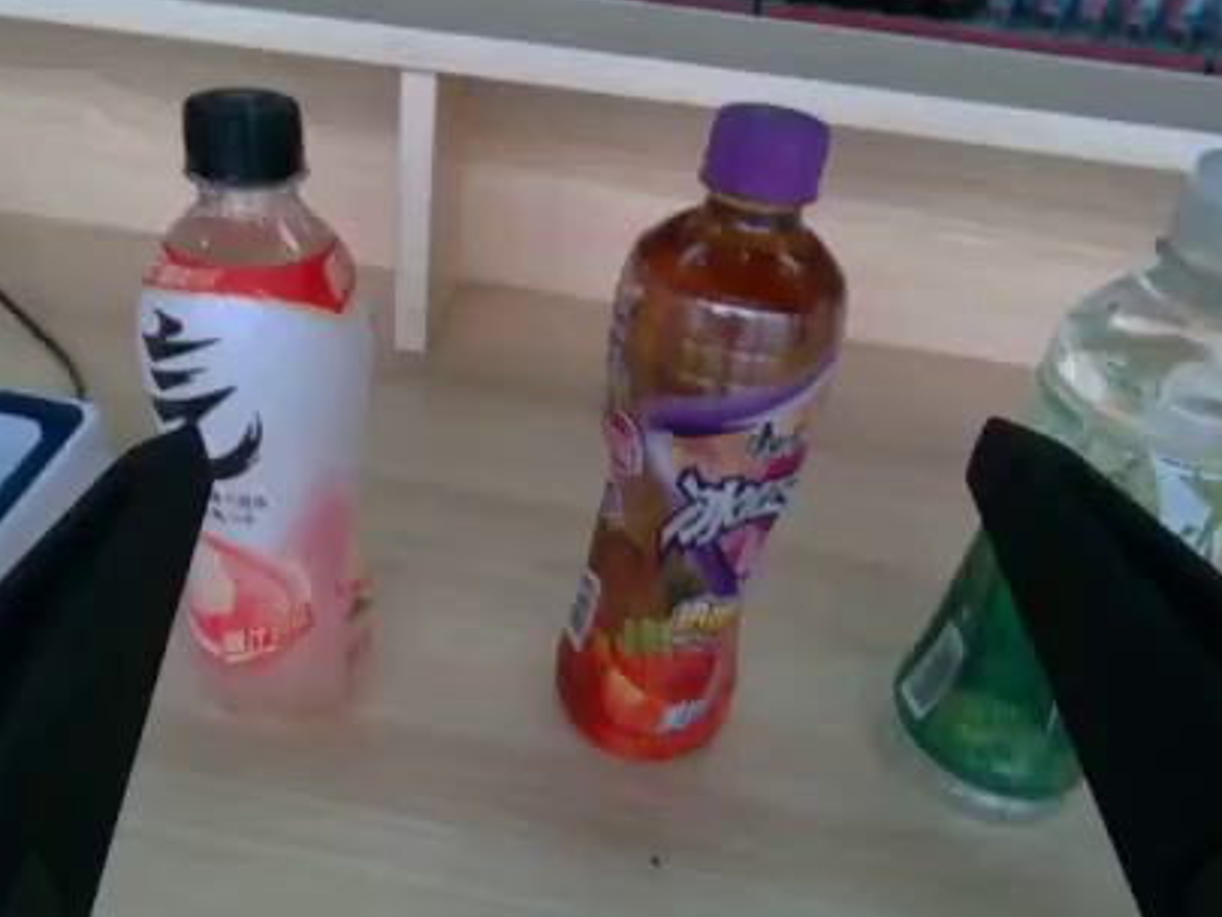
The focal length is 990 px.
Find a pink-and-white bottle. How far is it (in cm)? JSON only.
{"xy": [257, 327], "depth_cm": 25.2}
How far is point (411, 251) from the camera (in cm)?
55.6
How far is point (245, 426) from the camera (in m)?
0.266
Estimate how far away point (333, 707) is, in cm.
37.0
